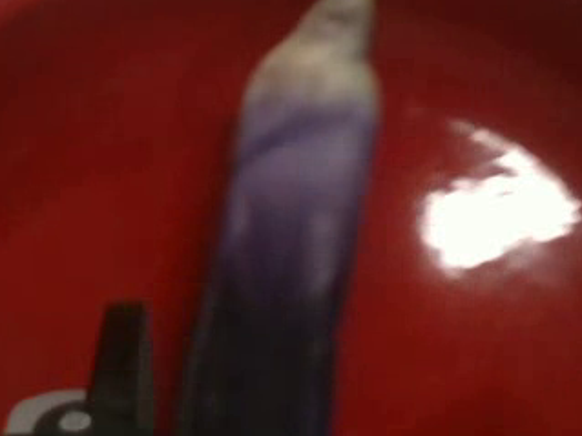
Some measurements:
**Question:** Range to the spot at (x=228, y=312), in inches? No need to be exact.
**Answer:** 9

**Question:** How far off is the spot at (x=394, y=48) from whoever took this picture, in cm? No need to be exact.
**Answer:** 26

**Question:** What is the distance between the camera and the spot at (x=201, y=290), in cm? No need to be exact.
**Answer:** 25

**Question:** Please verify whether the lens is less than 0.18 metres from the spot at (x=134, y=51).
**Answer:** no

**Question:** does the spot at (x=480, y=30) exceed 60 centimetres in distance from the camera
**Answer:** no

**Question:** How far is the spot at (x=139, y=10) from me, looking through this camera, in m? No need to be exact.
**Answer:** 0.24

